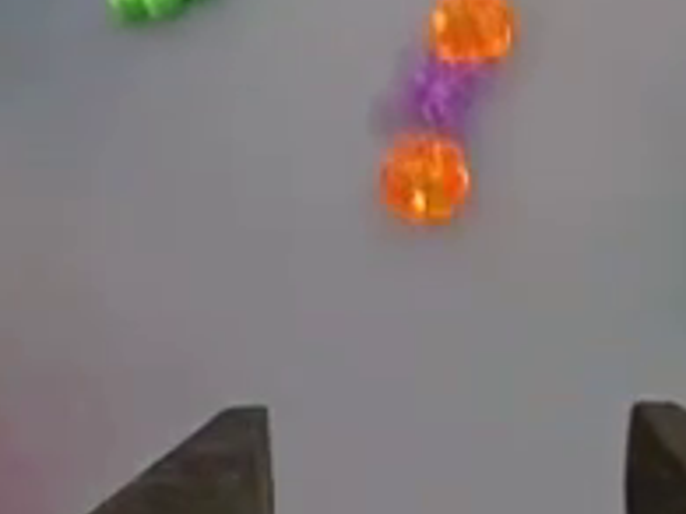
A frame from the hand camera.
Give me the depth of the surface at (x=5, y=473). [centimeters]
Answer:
About 29.3 centimeters
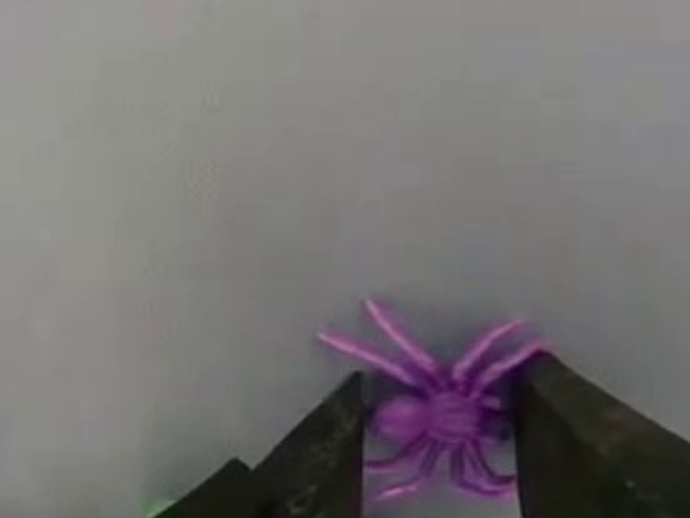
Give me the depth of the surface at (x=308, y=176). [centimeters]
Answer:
About 10.1 centimeters
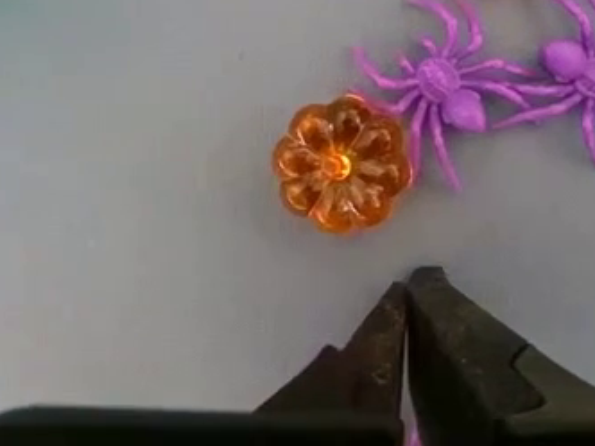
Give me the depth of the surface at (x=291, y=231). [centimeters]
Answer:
About 9.9 centimeters
